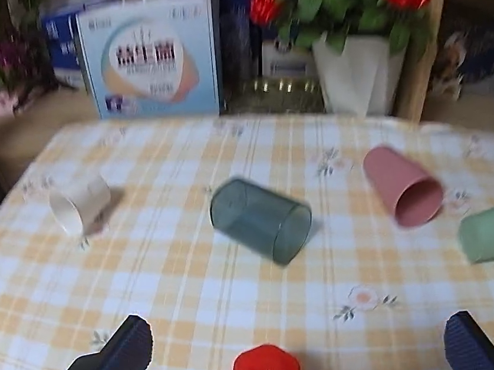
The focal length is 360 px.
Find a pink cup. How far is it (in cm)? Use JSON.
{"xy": [402, 186], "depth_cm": 39.4}
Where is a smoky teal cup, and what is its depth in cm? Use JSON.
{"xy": [260, 221], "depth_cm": 35.2}
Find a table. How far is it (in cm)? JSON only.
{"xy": [204, 292], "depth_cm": 35.6}
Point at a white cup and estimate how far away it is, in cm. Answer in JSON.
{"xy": [81, 204], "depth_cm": 37.9}
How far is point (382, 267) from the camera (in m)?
0.387
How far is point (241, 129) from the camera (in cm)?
59.2
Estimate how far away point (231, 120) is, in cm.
61.3
